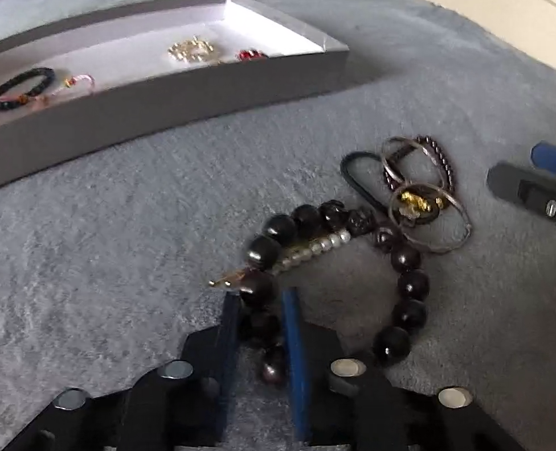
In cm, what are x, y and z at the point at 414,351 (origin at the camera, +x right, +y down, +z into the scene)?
(5.4, 5.0, 12.4)

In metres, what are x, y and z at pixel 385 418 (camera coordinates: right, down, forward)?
(0.023, 0.040, 0.062)

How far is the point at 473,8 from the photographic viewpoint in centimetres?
103.6

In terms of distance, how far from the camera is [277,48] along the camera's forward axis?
0.301 meters

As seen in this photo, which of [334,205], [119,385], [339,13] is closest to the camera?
[119,385]

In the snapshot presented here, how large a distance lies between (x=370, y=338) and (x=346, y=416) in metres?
0.063

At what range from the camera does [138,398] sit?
6.5 centimetres

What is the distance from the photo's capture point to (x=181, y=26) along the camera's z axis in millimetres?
320

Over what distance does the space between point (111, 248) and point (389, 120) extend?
206 mm

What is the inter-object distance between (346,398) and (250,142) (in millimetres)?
157

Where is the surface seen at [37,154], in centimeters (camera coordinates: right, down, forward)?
(-12.7, -3.7, 15.2)

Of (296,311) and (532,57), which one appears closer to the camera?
(296,311)

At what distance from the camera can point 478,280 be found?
151 mm

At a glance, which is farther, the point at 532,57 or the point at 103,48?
the point at 532,57

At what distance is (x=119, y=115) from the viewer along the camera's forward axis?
169 millimetres

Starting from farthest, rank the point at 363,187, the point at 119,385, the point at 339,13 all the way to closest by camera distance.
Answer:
1. the point at 339,13
2. the point at 363,187
3. the point at 119,385

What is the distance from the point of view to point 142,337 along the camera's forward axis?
0.377 feet

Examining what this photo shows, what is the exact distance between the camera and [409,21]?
503 millimetres

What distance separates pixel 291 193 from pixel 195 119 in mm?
81

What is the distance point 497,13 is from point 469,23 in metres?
0.664

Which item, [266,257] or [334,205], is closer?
[266,257]

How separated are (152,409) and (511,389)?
139 mm

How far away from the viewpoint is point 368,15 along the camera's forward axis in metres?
0.487
